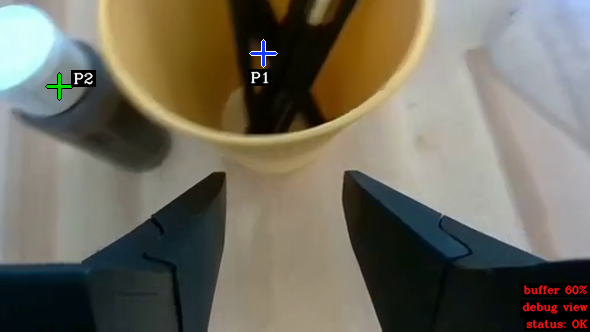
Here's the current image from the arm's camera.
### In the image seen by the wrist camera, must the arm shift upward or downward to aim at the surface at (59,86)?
up

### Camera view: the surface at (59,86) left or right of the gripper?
left

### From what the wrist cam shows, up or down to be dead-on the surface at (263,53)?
up

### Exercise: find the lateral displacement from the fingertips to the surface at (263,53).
0.9 cm to the left

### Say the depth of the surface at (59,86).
10.4 cm

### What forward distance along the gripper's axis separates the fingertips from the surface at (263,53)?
3.7 cm

